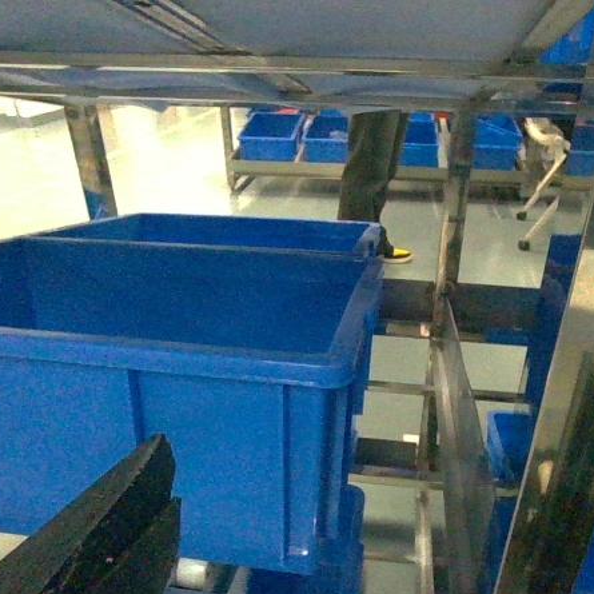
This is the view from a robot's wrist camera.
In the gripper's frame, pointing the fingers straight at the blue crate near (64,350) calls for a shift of 18.2 cm to the left and 10.4 cm down.
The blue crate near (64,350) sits 29.0 cm from the gripper's fingertips.
